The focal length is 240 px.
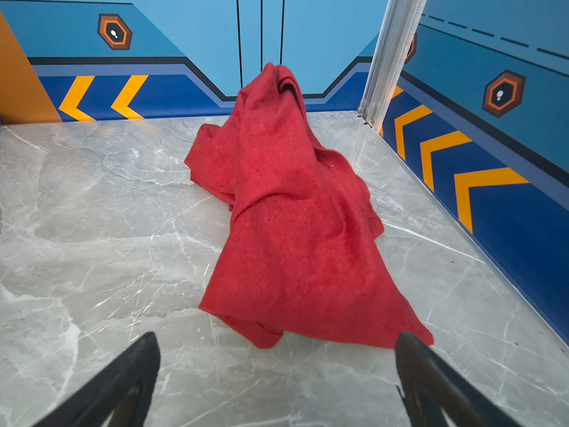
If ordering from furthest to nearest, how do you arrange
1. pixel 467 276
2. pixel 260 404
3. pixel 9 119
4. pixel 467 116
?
pixel 9 119, pixel 467 116, pixel 467 276, pixel 260 404

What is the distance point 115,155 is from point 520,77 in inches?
19.80

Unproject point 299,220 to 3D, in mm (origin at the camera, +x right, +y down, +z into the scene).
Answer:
(11, 5, 185)

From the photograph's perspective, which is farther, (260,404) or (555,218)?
(555,218)

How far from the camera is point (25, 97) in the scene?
375 mm

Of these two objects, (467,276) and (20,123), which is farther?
(20,123)

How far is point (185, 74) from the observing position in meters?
0.405

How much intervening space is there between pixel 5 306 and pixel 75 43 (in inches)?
14.28

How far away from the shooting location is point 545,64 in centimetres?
24.5

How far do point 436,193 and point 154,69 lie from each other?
503 millimetres

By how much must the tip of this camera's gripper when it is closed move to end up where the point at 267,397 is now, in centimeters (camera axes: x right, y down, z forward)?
(-0.7, 6.8, 6.9)

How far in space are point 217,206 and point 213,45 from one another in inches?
10.98

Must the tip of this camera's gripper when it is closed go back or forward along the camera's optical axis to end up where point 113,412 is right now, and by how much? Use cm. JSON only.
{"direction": "back", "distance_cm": 2.5}

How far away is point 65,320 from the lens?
0.603 ft

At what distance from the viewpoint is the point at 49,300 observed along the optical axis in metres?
0.193

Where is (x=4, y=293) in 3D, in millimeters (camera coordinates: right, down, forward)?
(-234, 63, 193)

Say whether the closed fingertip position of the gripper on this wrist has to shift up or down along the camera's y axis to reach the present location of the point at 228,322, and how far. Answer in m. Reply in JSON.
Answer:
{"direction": "down", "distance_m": 0.025}

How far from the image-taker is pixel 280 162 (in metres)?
0.175

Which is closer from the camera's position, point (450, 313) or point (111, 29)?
point (450, 313)

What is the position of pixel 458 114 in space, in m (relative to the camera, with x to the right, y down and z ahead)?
(0.244, -0.130, 0.341)

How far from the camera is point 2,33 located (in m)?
0.319

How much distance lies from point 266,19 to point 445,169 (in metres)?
0.359

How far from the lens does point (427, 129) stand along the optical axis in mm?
395

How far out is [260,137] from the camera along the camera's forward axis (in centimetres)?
18.6

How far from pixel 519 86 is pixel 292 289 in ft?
1.066

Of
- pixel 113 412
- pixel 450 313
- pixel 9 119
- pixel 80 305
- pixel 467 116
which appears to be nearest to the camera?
pixel 113 412

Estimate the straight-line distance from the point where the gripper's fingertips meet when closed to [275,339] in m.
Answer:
0.092
